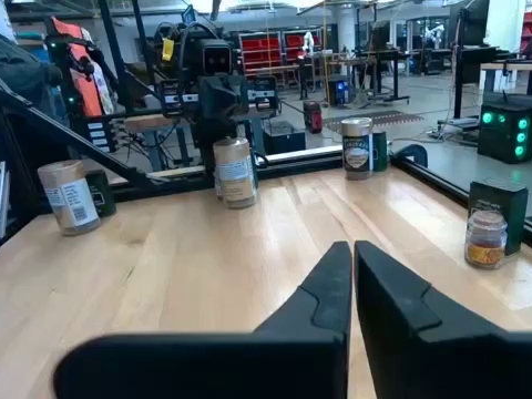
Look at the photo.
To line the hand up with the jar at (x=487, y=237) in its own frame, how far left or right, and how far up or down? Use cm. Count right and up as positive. [+17.6, -11.8]
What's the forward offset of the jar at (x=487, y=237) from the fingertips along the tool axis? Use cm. 25.1
